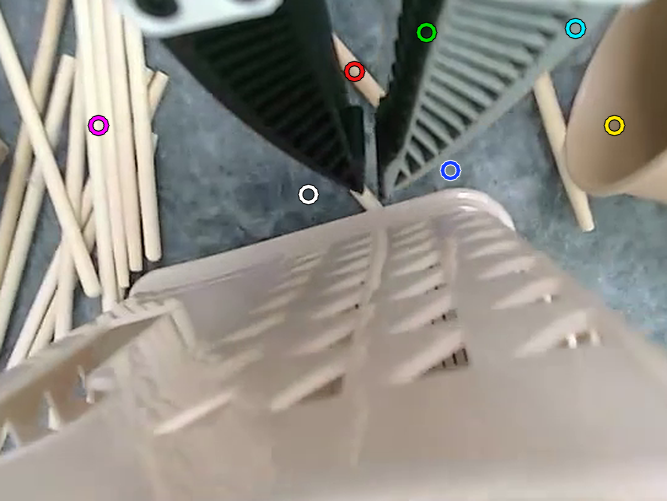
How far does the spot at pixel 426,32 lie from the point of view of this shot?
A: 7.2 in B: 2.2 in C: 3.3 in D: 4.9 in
C
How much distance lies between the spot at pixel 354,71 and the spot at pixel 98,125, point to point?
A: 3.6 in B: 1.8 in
A
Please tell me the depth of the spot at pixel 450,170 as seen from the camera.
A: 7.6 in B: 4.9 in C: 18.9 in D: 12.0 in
A
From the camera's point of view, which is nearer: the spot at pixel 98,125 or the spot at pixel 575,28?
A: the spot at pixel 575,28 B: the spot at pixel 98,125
A
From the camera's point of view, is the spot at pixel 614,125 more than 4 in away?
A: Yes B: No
A
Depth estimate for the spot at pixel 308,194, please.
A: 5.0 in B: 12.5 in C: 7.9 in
C
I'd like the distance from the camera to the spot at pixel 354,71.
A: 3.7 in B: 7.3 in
B
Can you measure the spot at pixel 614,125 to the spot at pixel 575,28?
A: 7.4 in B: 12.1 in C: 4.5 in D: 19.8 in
C
